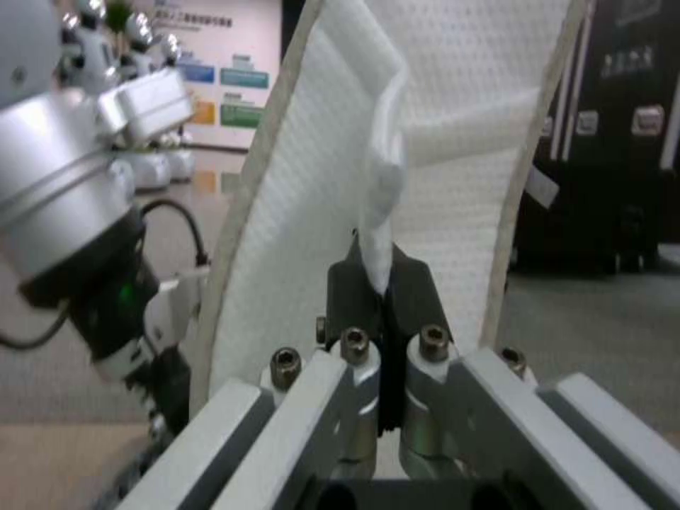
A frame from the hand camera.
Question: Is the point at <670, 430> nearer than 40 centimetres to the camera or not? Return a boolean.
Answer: False

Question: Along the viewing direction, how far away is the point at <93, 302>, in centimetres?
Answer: 15.7 centimetres

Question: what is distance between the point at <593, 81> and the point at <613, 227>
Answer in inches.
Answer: 36.9 inches

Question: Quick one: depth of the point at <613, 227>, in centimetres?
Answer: 169.6 centimetres

